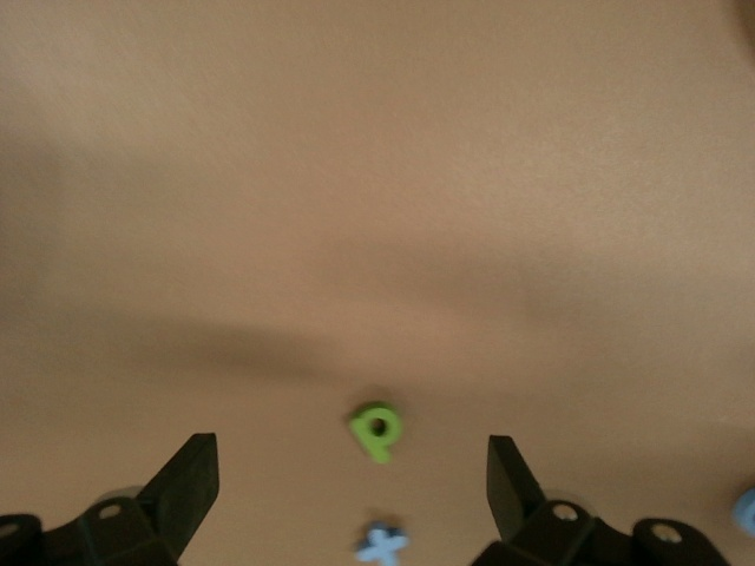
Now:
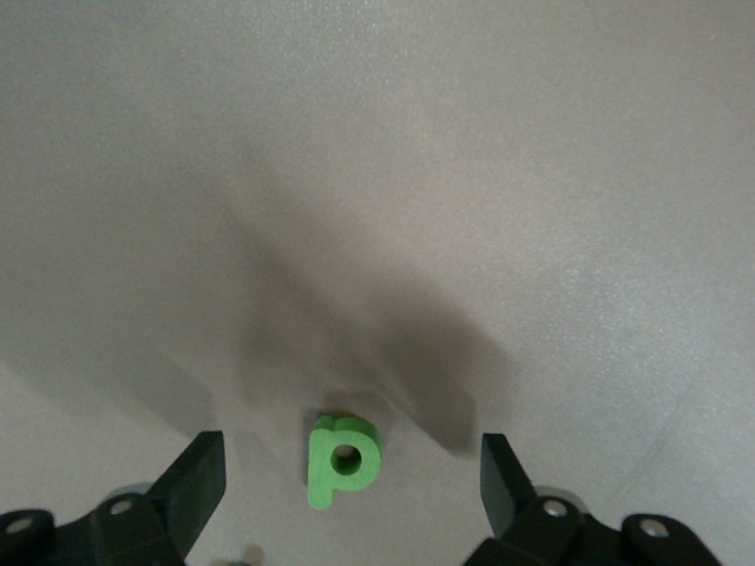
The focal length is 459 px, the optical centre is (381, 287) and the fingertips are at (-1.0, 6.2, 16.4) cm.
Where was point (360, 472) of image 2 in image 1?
[389, 429]
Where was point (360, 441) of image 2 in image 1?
[378, 413]
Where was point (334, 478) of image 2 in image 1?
[377, 440]
